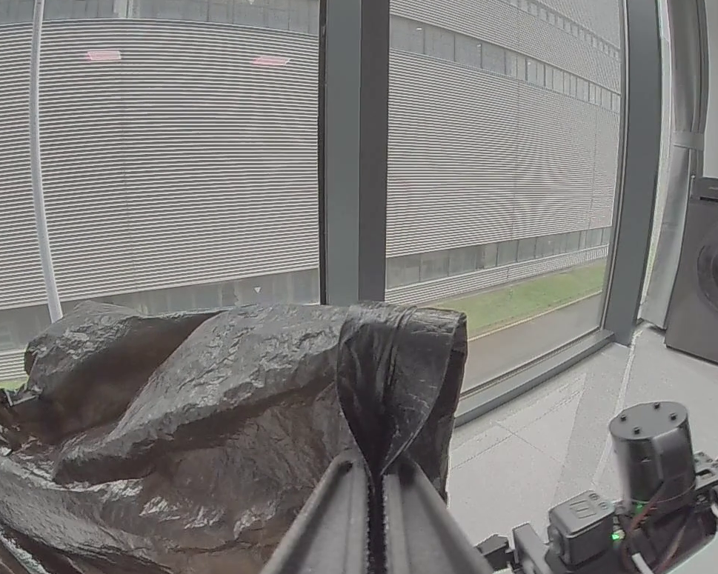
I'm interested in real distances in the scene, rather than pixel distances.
how far away is point (636,384) from point (693,282)
Round it.
0.51 m
how far away is point (348,245) from point (233,172)
Round it.
0.27 m
how far away is point (674,368) from point (504,195)
Round it.
1.18 m
camera to point (348,245) distance pls
Round it.
0.77 m
What depth does the camera see point (636,384) at? Round it.
1.31 m
How much distance separates the camera from point (674,368)? Round it.
1.38 m
Camera-to-point (504,195) range? Round it.
1.10 m
Depth comparison between point (233,172) and point (693,282): which is farther?
Point (693,282)
